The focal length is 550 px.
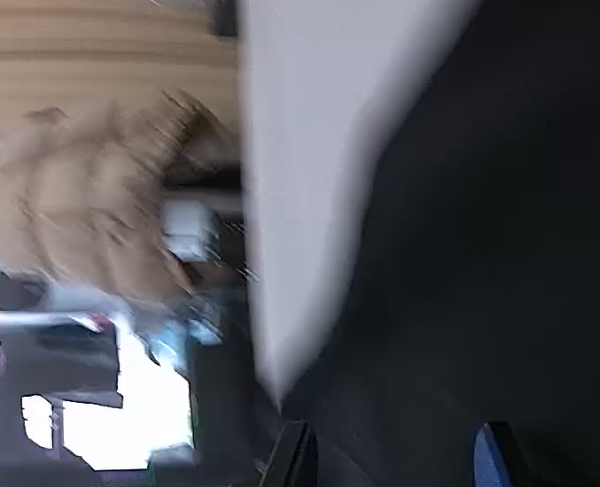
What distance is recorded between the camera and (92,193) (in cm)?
136.4

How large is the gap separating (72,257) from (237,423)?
0.692m

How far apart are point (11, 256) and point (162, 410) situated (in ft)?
5.553

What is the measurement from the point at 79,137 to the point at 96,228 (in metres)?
0.311

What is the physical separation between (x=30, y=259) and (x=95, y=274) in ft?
0.651

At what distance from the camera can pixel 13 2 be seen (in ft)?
6.783

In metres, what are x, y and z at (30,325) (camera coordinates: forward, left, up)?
(2.653, 1.446, -0.395)

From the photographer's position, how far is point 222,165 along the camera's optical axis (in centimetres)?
169.1

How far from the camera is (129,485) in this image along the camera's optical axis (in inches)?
46.33

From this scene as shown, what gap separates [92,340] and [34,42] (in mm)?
1516

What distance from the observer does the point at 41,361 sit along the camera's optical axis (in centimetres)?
261.3

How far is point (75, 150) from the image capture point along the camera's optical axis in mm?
1458

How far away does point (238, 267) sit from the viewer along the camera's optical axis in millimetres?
1783

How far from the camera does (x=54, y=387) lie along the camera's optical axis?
260.0cm

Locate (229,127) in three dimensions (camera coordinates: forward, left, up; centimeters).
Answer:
(178.6, 23.7, 38.4)

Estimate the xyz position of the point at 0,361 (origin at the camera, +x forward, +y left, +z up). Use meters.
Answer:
(2.575, 1.620, -0.577)

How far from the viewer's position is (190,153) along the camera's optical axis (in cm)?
162.2

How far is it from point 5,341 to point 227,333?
5.290 feet
